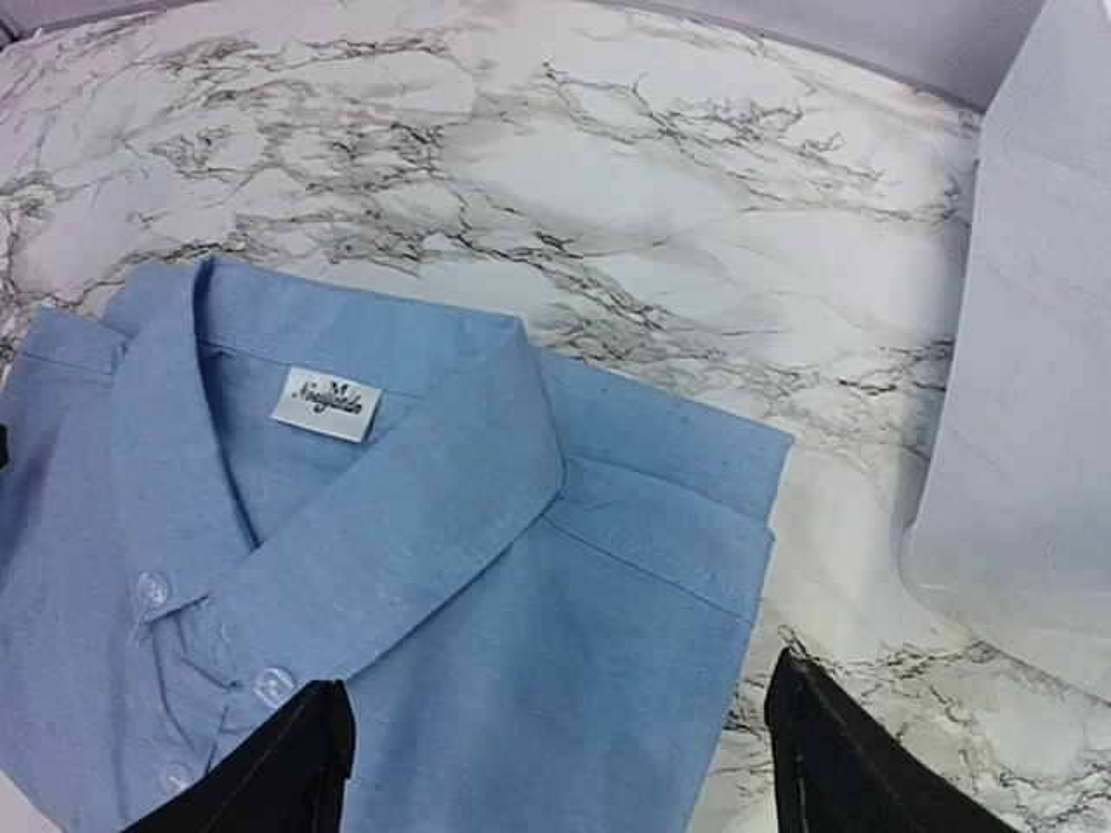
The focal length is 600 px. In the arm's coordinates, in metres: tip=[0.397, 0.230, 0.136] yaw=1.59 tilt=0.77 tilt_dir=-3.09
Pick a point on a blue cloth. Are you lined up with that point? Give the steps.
Blue cloth: pixel (523, 571)
Going straight down, the gripper lands at: (552, 672)
Error right in the image ≈ -0.007 m
Error up in the image ≈ 0.029 m
Image right, in the arm's axes = (cos(yaw), sin(yaw)) = (cos(1.59), sin(1.59)) = (-0.019, 1.000)
Image up, in the arm's axes = (-sin(yaw), cos(yaw)) = (-1.000, -0.019)
Move = error right × image right + error up × image up = -0.007 × (-0.019, 1.000) + 0.029 × (-1.000, -0.019) = (-0.029, -0.008) m
Goal = tip + move = (0.397, 0.230) + (-0.029, -0.008) = (0.368, 0.222) m
Distance to move = √((-0.029)² + (-0.008)²) = 0.030 m
Lined up (within 0.02 m)? 0.030 ≥ 0.02, so no
